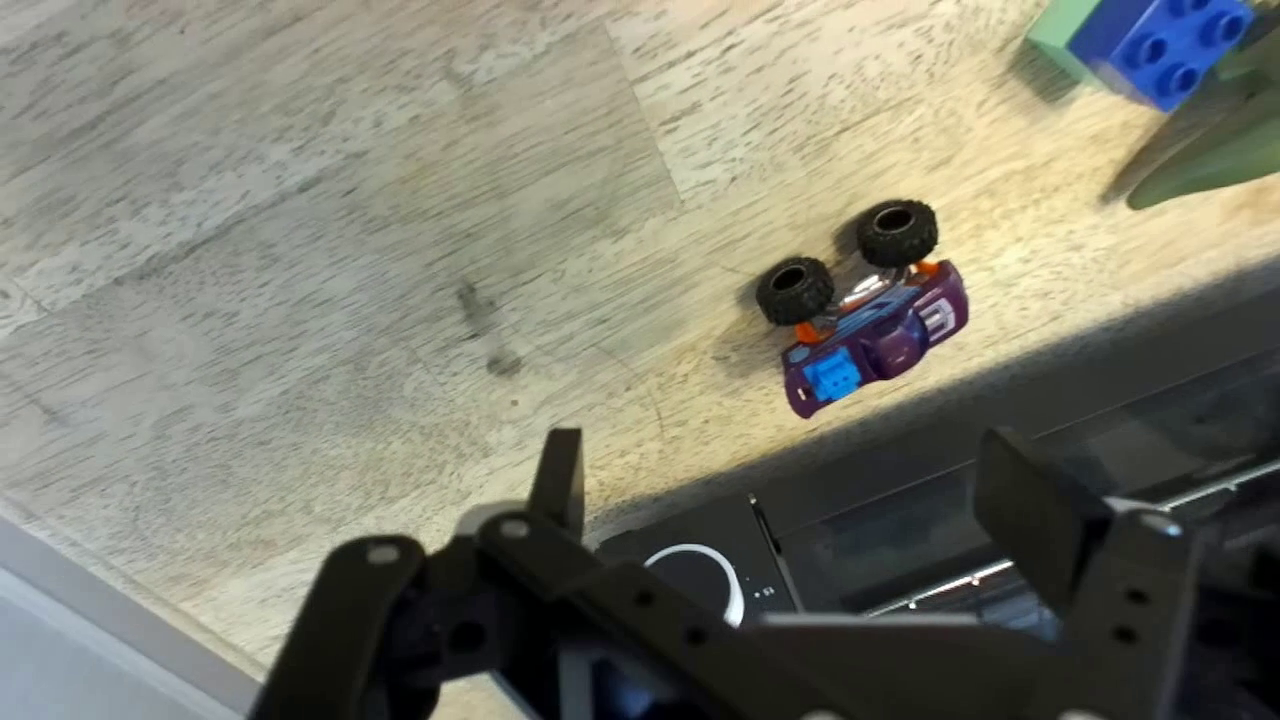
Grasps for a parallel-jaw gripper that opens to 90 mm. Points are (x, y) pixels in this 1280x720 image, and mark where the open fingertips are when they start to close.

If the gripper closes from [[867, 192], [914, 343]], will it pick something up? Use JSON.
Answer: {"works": true}

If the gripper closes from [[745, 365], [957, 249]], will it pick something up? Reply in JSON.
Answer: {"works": true}

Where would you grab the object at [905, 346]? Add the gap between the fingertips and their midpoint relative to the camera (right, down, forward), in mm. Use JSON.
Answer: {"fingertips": [[748, 367], [958, 244]], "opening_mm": 86, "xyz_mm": [76, -21, 270]}

